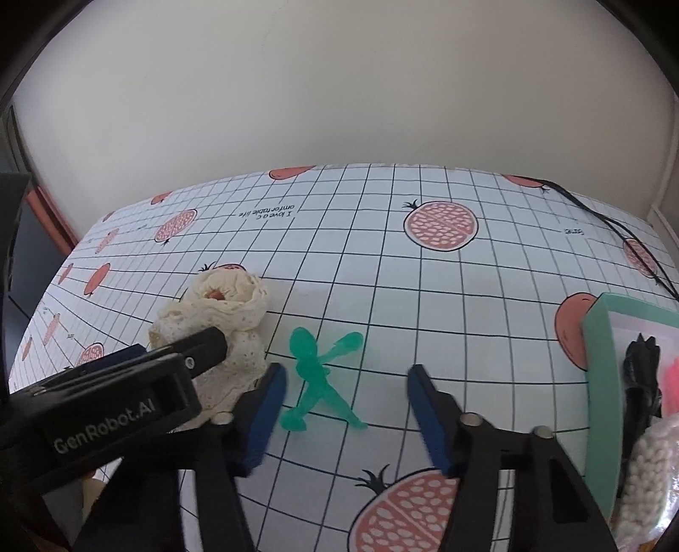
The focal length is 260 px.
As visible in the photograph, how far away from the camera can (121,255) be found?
0.933 ft

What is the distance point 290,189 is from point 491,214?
214 mm

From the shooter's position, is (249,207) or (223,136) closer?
(249,207)

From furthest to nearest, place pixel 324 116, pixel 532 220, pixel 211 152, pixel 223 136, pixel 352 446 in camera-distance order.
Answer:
1. pixel 211 152
2. pixel 223 136
3. pixel 324 116
4. pixel 532 220
5. pixel 352 446

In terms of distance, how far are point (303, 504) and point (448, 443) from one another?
0.08m

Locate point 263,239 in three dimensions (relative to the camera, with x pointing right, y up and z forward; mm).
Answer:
(-72, 53, 223)

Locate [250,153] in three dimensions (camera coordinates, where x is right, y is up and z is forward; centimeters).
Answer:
(-16.2, 25.1, 38.2)

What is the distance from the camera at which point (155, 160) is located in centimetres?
41.2

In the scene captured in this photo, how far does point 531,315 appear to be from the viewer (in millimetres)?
136

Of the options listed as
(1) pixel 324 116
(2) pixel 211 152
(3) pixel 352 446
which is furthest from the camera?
(2) pixel 211 152

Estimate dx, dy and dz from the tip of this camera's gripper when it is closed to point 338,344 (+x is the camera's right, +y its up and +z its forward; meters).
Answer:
(-0.004, 0.013, 0.002)

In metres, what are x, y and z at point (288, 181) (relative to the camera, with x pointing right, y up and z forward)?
(-0.066, 0.141, 0.287)

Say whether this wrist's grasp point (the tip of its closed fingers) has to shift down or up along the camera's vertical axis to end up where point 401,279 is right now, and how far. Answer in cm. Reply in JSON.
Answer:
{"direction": "up", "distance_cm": 4.9}

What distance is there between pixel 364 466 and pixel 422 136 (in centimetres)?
37.7

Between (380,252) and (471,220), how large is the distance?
0.294 feet

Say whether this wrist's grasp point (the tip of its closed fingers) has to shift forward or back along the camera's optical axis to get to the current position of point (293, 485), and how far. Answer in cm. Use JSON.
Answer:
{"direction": "back", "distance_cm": 2.6}

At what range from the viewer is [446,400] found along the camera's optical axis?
0.08m

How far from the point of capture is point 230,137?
35.9 centimetres

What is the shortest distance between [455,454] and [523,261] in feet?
0.53

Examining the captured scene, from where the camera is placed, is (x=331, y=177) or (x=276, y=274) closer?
(x=276, y=274)

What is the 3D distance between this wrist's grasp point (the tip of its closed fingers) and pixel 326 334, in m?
0.03

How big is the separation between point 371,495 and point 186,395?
0.09 meters

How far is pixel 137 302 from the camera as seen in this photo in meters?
0.21

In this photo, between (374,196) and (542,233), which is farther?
(374,196)

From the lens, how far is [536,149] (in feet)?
0.82

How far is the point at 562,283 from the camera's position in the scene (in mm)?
144

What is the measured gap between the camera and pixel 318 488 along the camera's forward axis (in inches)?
4.01
